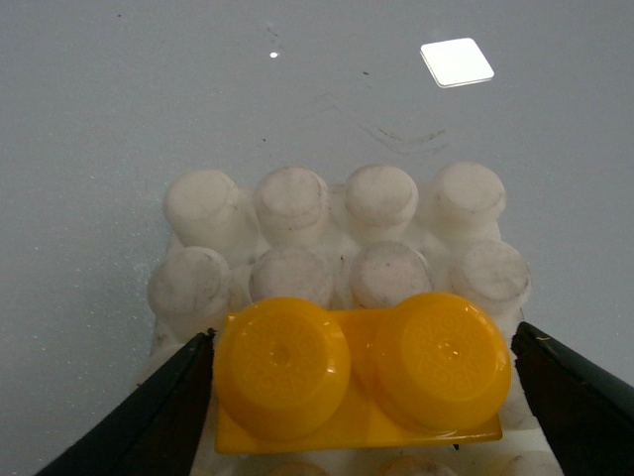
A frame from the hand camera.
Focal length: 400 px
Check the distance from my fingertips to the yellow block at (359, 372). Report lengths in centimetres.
1.6 cm
